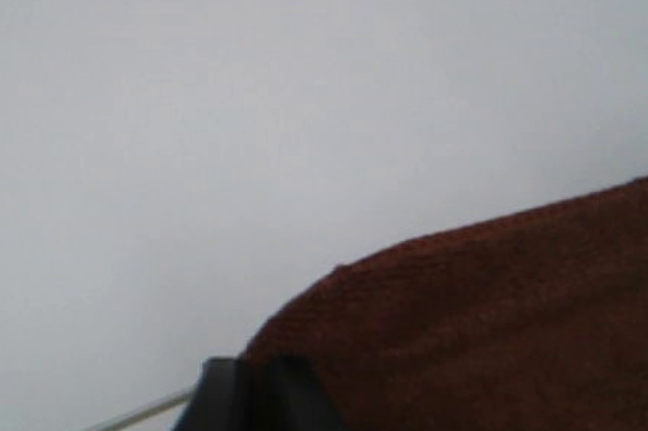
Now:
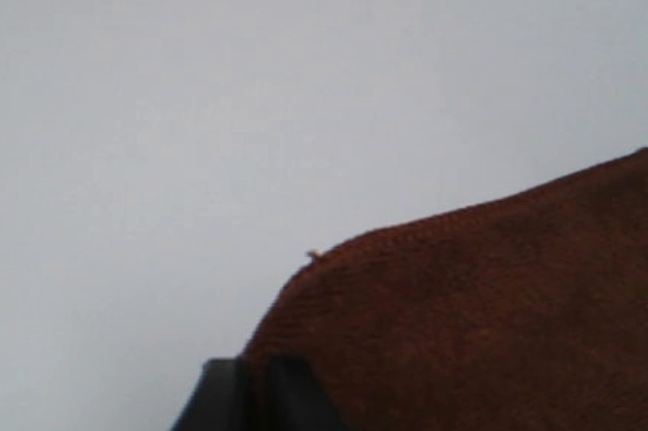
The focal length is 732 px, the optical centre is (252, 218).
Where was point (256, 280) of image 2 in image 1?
[254, 188]
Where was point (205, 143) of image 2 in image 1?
[215, 67]
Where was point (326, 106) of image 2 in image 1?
[321, 36]
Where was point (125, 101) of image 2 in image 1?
[145, 24]
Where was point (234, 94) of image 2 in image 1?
[241, 21]
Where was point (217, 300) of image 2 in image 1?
[222, 204]
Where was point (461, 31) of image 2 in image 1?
out of view
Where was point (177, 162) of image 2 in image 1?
[190, 84]
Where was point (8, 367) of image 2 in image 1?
[56, 251]
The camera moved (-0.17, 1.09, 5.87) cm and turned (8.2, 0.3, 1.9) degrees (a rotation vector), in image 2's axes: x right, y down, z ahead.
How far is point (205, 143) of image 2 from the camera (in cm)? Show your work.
Match in image 1: (215, 67)
Lens distortion: small
With the camera's turn undone = (215, 67) rotated by (-8.2, -0.3, -1.9) degrees = (209, 175)
Disparity in y = 175 - 143 = 32 px
Pixels from centre = 175 - 218 = -43 px
Depth = (focal length · move down - pixels from centre · move ahead) / disparity = (732 · 1.09 - (-43) · 5.87) / 32 = (797.88 - (-252.41)) / 32 = 1050.29 / 32 = 32.8 cm
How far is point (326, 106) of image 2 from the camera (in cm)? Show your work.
Match in image 1: (321, 36)
Lens distortion: small
With the camera's turn undone = (321, 36) rotated by (-8.2, -0.3, -1.9) degrees = (311, 142)
Disparity in y = 142 - 106 = 36 px
Pixels from centre = 142 - 218 = -76 px
Depth = (focal length · move down - pixels from centre · move ahead) / disparity = (732 · 1.09 - (-76) · 5.87) / 36 = (797.88 - (-446.12)) / 36 = 1244 / 36 = 34.6 cm
